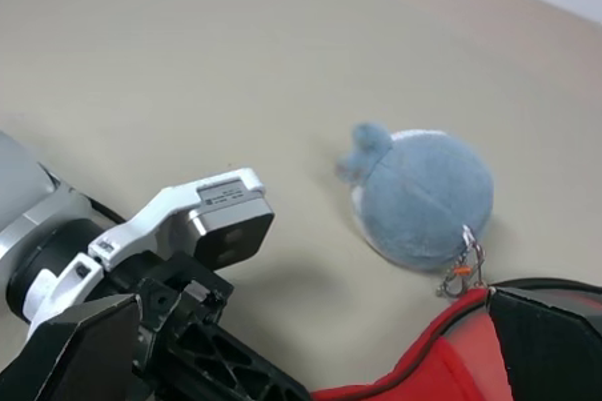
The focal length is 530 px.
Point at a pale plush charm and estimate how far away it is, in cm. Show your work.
Position in the image: (418, 199)
Endpoints: (352, 193), (491, 209)
Apparent size = √((491 - 352)² + (209 - 193)²) = 140 px
True size ≈ 7.4 cm
Depth = focal length × true size / apparent size = 530 × 7.4 / 140 = 28.0 cm
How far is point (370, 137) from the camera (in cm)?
28.1
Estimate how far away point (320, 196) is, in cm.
33.1
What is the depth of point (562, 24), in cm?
56.3
